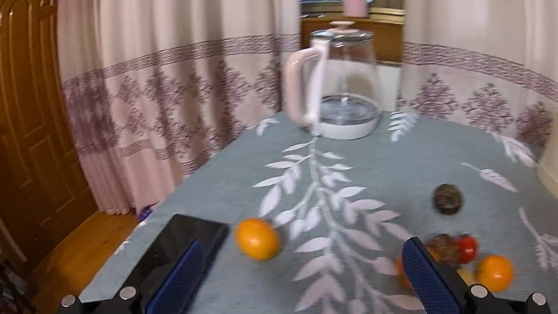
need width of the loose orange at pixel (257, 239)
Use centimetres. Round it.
Around 5 centimetres across.

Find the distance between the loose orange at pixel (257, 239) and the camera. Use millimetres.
Looks like 219 millimetres.

